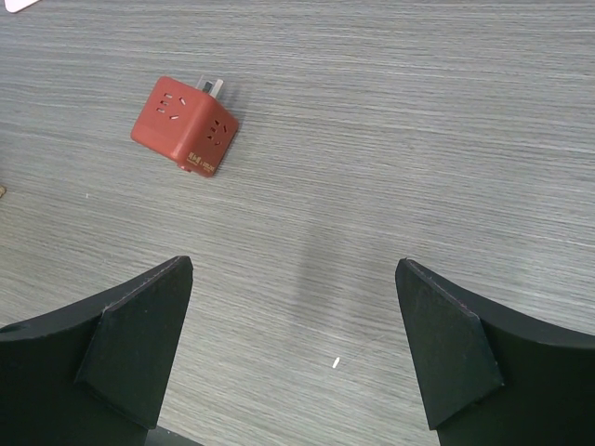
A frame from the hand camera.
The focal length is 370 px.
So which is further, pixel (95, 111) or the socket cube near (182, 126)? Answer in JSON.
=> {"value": "pixel (95, 111)"}
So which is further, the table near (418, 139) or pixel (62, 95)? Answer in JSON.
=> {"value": "pixel (62, 95)"}
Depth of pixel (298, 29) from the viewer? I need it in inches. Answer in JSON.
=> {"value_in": 12.7}
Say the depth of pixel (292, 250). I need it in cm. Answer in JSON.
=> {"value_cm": 29.6}
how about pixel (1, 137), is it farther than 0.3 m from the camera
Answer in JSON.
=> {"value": true}
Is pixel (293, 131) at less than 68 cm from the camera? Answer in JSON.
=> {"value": true}
